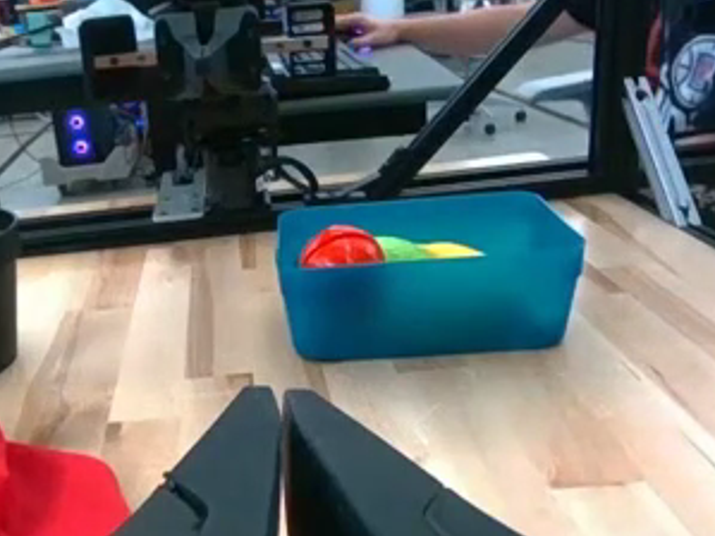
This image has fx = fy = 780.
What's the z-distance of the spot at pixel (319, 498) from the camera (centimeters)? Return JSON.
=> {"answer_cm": 8}
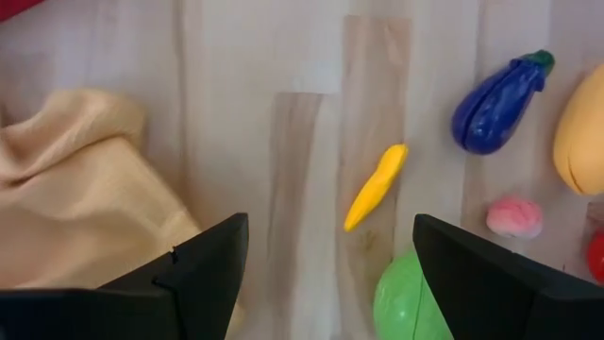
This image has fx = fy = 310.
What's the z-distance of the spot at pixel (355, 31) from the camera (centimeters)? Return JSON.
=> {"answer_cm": 20}
